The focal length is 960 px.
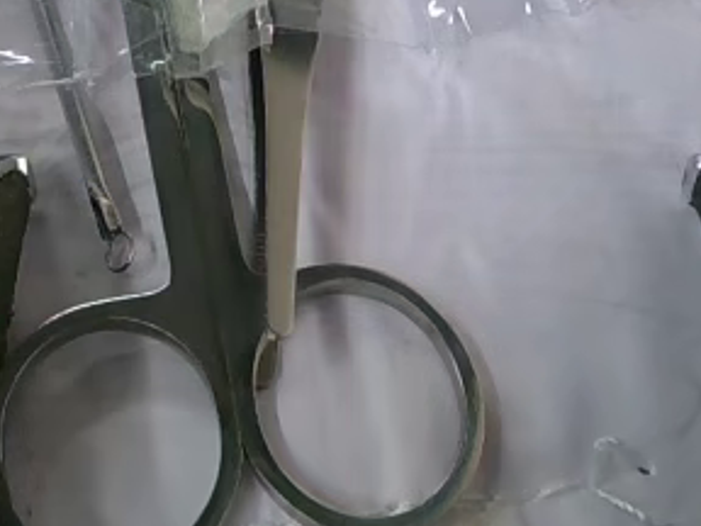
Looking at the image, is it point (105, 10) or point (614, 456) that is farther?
point (105, 10)

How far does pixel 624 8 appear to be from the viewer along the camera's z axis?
0.396 feet

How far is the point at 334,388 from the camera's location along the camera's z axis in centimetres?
9.5

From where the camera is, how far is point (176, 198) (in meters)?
0.103

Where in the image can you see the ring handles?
(249, 398)

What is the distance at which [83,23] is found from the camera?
0.113 metres

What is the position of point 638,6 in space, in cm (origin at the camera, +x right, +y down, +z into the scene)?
(3.7, -3.3, 12.1)

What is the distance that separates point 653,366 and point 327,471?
0.033 metres

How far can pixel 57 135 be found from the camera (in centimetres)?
10.5

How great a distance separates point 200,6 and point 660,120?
0.057m

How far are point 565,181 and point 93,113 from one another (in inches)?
2.13

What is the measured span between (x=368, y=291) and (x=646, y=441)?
1.16 inches

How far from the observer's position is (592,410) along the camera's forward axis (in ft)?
0.312

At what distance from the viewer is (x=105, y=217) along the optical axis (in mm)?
100

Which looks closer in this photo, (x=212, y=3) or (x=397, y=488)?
(x=397, y=488)

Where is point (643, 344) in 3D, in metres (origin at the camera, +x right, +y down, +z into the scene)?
(0.029, 0.008, 0.099)

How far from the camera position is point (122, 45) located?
11.2 cm
